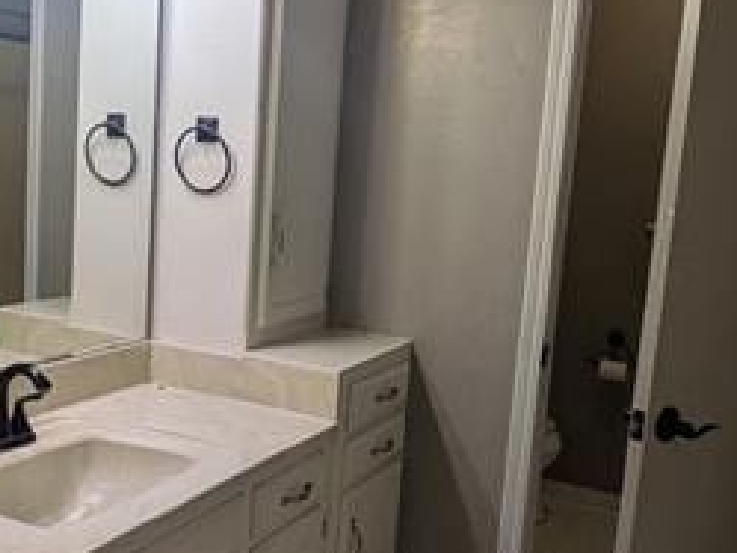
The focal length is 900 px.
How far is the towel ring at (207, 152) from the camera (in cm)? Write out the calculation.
Edges: (203, 115), (203, 199)
Real size ≈ 20.3 cm
Size in pixels = 199 − 115 = 84 px
Distance = focal length × real size / size in pixels = 900 × 20.3 / 84 = 217.5 cm
